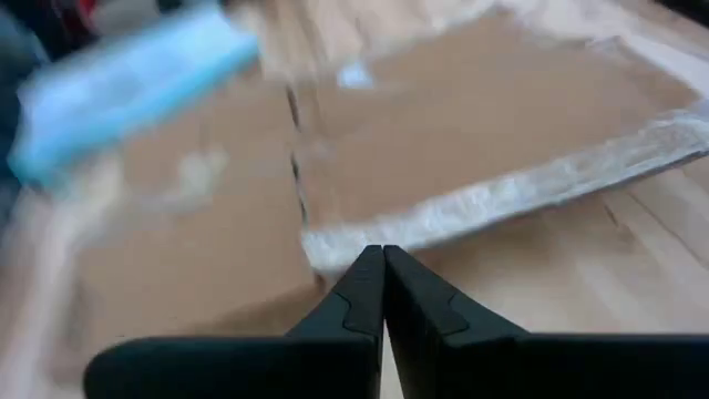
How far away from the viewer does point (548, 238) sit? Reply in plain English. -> Around 24.9 centimeters.
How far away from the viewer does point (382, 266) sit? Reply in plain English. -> Around 8.9 centimeters.
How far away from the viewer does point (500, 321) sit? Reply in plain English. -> Around 6.3 centimeters.
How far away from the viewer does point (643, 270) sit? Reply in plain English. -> Around 22.4 centimeters.
